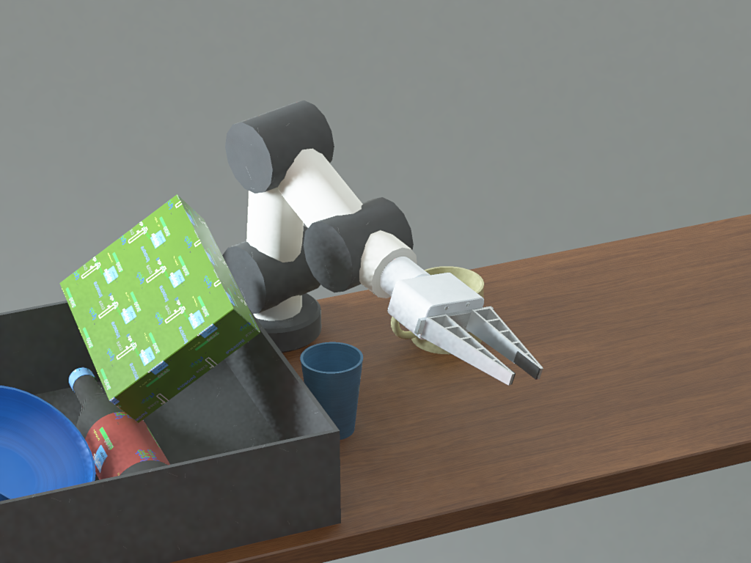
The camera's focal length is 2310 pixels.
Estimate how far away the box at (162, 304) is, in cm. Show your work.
Actual span ≈ 18.6 cm
Opposite edges: (92, 357), (224, 259)
Span in the image = √((224 - 92)² + (357 - 259)²) = 164 px
Depth = focal length × actual span / span in the image = 2310 × 18.6 / 164 = 262.0 cm
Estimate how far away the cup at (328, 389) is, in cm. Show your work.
Actual span ≈ 5.9 cm
Opposite edges: (307, 387), (358, 393)
Span in the image = √((358 - 307)² + (393 - 387)²) = 51 px
Depth = focal length × actual span / span in the image = 2310 × 5.9 / 51 = 267.2 cm
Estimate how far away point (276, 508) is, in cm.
250.8
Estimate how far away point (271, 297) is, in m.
2.845
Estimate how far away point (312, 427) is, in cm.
256.6
